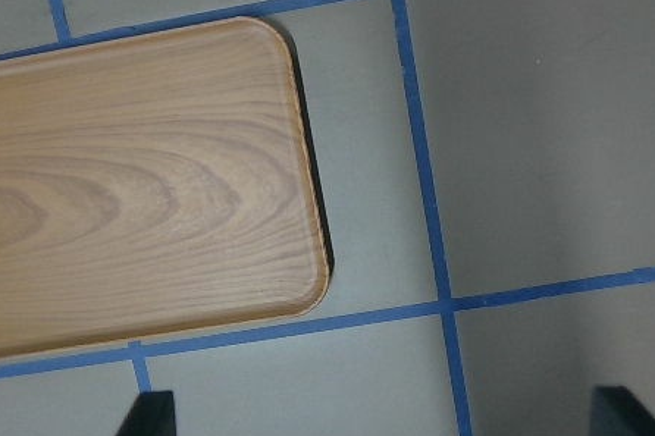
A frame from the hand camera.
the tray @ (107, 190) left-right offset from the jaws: left: 17.5 cm
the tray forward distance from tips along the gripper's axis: 34.9 cm
